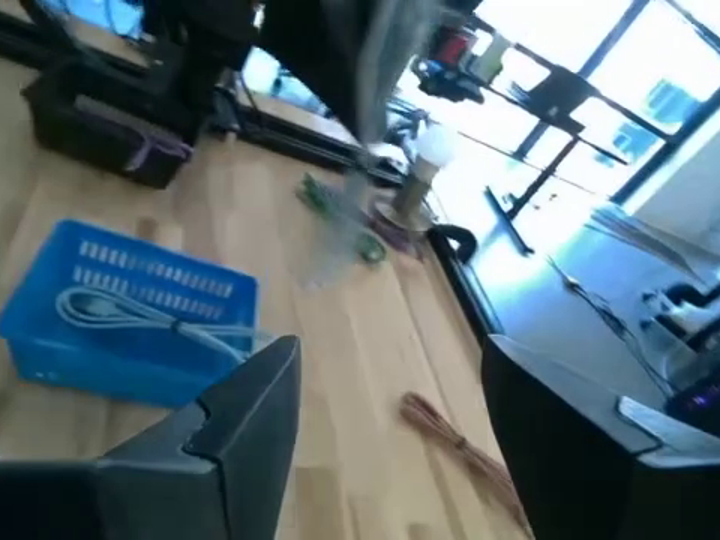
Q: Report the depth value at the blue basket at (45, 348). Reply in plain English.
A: Close to 289 millimeters.
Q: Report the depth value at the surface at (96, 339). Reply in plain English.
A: Close to 357 millimeters.
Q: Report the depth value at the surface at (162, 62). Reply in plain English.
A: Close to 677 millimeters.
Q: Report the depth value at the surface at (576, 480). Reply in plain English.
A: Close to 70 millimeters.
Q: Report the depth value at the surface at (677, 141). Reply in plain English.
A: Close to 4752 millimeters.
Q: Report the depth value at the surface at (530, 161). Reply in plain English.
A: Close to 4547 millimeters.
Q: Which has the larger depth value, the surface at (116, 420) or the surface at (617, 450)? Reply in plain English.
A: That's the surface at (116, 420).
